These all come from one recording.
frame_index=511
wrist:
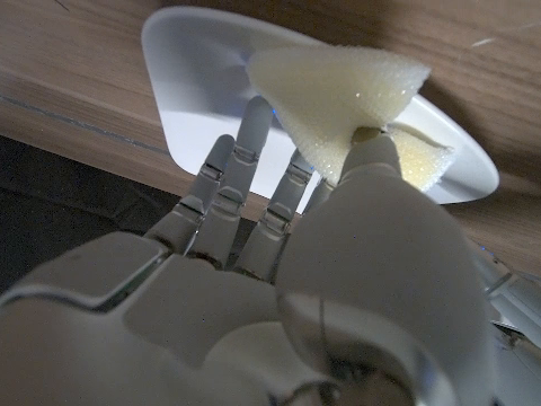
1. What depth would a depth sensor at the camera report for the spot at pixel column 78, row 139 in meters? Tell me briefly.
Roughly 0.337 meters from the viewpoint.
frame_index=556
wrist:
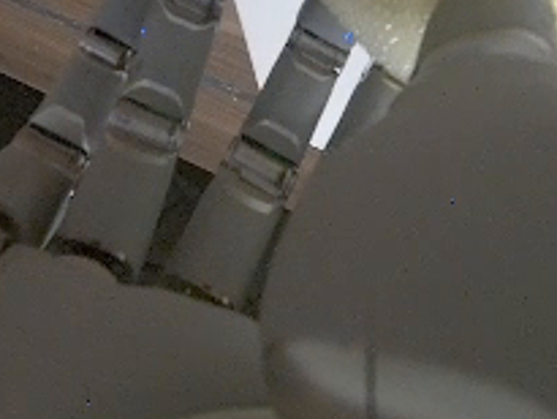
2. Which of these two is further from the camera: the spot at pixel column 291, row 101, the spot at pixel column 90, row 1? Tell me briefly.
The spot at pixel column 90, row 1 is further away.
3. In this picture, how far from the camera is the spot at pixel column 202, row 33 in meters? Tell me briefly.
I'd estimate 0.112 meters.
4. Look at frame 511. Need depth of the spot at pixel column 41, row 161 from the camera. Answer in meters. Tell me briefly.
Looks like 0.597 meters.
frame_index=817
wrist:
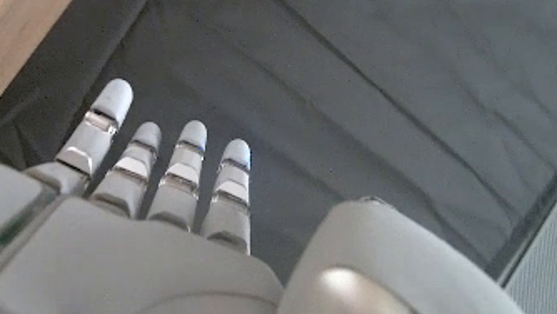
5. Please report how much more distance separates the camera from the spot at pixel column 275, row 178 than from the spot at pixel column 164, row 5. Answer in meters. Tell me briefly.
The gap is 0.108 meters.
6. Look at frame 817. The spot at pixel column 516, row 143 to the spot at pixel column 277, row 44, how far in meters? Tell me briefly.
Straight line: 0.473 meters.
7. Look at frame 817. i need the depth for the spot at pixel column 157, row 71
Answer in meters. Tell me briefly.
It's roughly 0.512 meters from the lens.
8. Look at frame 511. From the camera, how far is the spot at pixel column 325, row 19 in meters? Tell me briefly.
0.101 meters from the camera.
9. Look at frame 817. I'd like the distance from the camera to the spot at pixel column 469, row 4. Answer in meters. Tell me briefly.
Estimated at 0.680 meters.
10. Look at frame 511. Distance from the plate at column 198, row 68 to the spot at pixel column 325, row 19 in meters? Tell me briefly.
My estimate is 0.071 meters.
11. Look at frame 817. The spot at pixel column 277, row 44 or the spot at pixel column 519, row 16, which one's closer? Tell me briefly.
The spot at pixel column 277, row 44 is closer.
